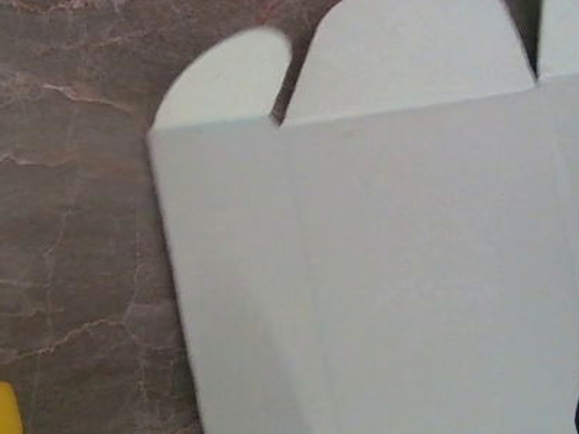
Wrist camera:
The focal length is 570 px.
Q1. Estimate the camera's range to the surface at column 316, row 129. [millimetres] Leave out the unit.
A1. 178

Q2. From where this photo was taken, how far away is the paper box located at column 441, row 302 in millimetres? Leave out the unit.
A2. 191

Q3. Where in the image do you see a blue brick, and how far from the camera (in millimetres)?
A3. Not visible

